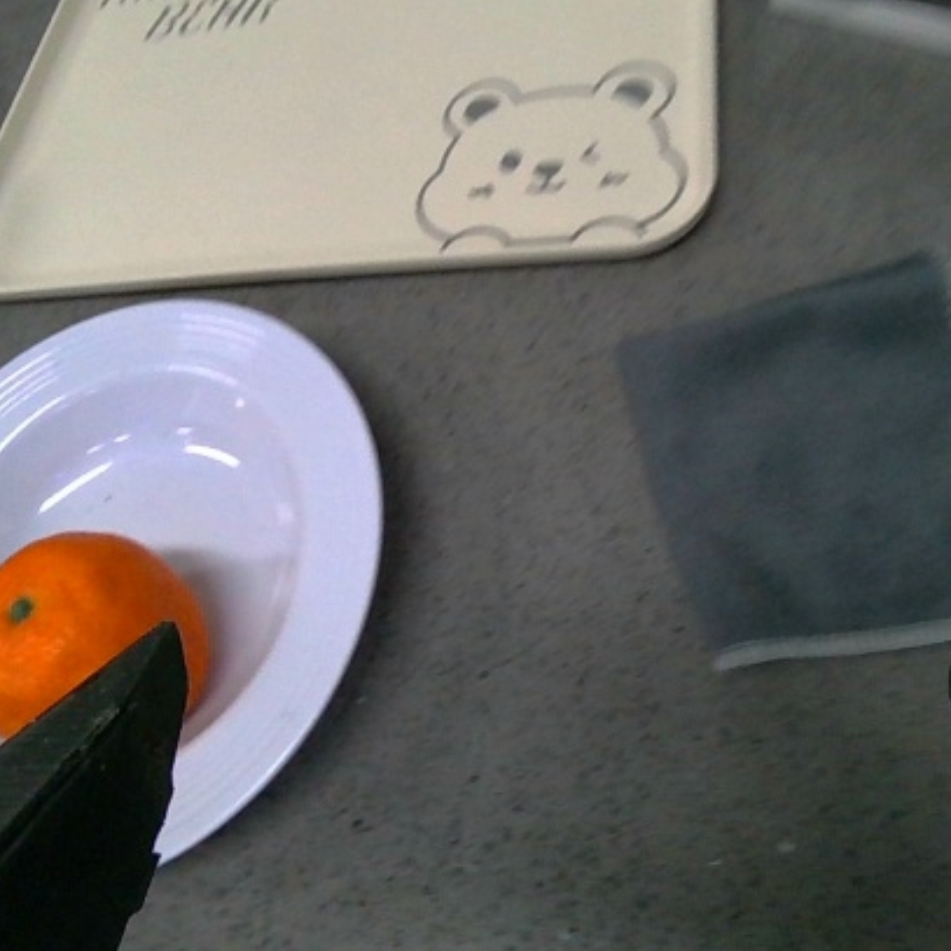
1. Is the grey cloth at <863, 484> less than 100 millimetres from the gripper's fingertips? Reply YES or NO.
NO.
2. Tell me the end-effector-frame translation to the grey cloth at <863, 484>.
115 millimetres right / 91 millimetres down / 173 millimetres forward.
